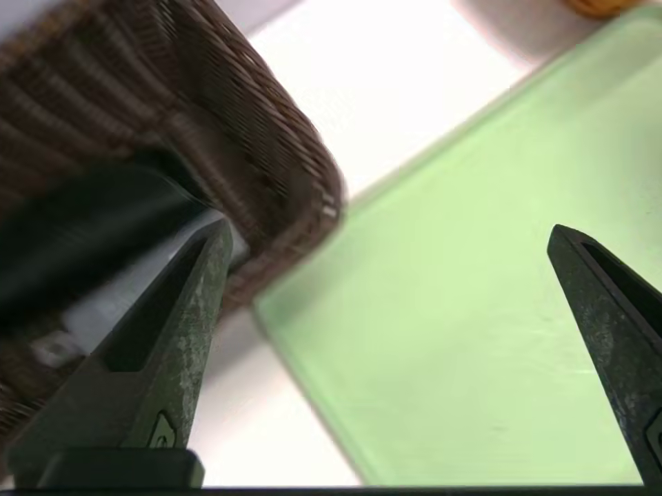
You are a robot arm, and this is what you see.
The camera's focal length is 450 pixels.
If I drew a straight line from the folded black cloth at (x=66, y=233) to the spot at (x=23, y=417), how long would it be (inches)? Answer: 5.0 inches
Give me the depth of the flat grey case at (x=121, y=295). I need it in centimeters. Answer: 30.4 centimeters
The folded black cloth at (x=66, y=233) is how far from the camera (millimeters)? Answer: 291 millimeters
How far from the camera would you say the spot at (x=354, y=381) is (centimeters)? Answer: 30.4 centimeters
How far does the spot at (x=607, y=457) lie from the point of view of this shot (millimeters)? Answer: 277 millimeters
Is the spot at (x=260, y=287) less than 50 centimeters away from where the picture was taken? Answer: yes
